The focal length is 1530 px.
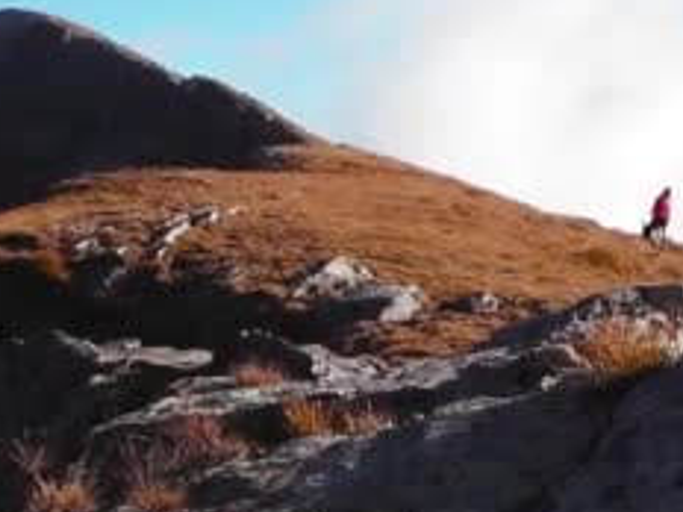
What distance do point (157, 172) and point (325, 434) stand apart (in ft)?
177

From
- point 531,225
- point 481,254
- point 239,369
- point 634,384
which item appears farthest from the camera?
point 531,225

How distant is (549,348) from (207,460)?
378 cm

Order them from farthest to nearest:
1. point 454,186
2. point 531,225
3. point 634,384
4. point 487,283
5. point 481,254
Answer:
point 454,186
point 531,225
point 481,254
point 487,283
point 634,384

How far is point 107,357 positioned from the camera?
87.2 feet

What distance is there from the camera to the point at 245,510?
1145cm

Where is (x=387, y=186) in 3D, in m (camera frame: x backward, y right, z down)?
(-66.30, 1.99, -2.99)

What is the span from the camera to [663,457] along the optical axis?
1075cm

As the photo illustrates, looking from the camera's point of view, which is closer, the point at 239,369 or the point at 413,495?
the point at 413,495

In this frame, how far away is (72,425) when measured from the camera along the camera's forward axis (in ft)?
79.5

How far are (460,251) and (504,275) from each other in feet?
14.9

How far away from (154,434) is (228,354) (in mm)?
8158

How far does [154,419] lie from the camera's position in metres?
16.7

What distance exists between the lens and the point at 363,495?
1138cm

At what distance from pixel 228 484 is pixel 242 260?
32.6 meters

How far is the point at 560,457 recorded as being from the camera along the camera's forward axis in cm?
1147

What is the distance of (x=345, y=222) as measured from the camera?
50498mm

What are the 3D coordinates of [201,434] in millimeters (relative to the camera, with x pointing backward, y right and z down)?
(-14918, -1350, 1727)

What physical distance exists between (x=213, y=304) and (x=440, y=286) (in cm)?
659

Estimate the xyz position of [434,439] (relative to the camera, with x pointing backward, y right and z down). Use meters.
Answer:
(-12.05, 0.73, 1.45)

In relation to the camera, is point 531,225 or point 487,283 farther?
point 531,225

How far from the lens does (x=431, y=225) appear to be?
54.5m

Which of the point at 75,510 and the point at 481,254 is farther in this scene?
the point at 481,254
